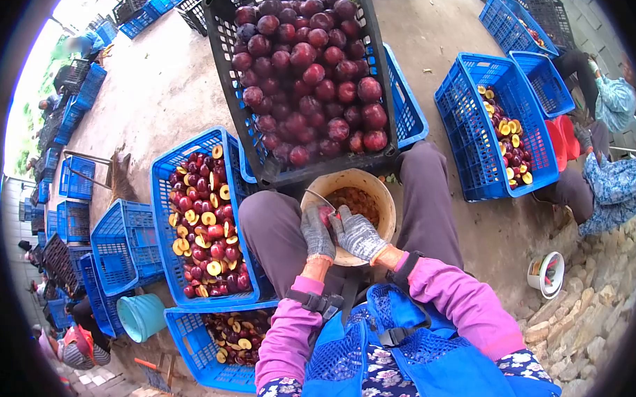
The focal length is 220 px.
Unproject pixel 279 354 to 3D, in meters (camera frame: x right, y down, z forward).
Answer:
(-0.067, 0.261, 0.287)

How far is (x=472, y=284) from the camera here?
0.878 feet

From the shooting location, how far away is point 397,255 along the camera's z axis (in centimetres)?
36.9

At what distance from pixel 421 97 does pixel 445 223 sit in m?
0.776

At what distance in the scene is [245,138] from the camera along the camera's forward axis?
1.420ft

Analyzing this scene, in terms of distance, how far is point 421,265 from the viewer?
0.333m

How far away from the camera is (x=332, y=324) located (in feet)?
1.035

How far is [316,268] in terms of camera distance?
0.397 m

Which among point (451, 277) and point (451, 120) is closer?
point (451, 277)

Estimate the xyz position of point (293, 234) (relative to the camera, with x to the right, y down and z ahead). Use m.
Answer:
(-0.049, 0.071, 0.423)

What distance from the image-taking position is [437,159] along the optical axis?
388mm

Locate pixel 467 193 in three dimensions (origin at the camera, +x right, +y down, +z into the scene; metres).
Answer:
(0.622, -0.018, 0.739)

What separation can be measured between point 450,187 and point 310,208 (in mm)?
676

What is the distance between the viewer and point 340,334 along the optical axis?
27.6 cm

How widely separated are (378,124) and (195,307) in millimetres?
758

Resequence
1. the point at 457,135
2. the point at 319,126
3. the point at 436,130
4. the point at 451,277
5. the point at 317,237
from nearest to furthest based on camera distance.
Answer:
the point at 451,277
the point at 317,237
the point at 319,126
the point at 457,135
the point at 436,130

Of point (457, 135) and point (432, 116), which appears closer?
point (457, 135)

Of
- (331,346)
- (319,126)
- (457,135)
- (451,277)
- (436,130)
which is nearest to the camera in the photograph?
(331,346)

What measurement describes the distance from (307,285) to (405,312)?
0.193m

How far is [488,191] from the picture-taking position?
59.2cm

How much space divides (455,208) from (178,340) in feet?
4.164

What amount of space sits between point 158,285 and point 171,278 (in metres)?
0.578
